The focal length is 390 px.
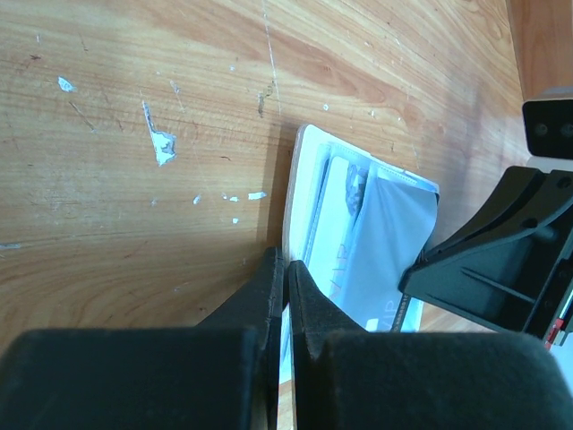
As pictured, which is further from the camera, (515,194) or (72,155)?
(515,194)

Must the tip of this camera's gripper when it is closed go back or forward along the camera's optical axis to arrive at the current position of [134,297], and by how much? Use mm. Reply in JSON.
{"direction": "back", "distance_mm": 37}

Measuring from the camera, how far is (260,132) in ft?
0.465

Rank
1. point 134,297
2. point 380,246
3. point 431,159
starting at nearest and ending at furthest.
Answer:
1. point 134,297
2. point 380,246
3. point 431,159

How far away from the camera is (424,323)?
283 millimetres

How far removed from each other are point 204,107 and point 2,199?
6.1 cm

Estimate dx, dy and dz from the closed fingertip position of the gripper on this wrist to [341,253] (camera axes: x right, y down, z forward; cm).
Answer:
(2.4, -0.2, 2.6)

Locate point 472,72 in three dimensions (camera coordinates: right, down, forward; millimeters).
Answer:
(145, -112, 299)

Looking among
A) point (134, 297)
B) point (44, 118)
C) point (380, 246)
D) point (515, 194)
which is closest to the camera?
point (44, 118)

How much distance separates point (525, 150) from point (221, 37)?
1.516ft

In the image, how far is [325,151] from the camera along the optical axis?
160 millimetres

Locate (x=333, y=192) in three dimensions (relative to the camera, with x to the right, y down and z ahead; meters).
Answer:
(0.020, -0.010, 0.165)

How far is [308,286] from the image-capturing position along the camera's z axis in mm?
111

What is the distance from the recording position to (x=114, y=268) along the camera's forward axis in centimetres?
10.7

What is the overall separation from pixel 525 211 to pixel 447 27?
0.433 ft

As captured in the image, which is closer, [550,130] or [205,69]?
[205,69]

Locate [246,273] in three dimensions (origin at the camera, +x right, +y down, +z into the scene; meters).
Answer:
(-0.015, 0.022, 0.144)

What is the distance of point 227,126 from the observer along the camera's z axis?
0.131 meters

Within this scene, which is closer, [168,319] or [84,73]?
[84,73]

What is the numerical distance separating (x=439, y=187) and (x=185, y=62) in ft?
0.700

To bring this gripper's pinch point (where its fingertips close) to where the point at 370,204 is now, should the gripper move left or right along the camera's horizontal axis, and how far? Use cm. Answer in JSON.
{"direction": "right", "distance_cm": 3.9}

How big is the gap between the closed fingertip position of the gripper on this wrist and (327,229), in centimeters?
2.7

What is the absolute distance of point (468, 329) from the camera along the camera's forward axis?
0.370 m

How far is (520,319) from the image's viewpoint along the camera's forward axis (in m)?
0.217

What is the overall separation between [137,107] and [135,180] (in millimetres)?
20

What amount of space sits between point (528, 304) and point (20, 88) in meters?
0.248

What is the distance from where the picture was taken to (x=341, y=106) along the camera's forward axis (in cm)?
17.7
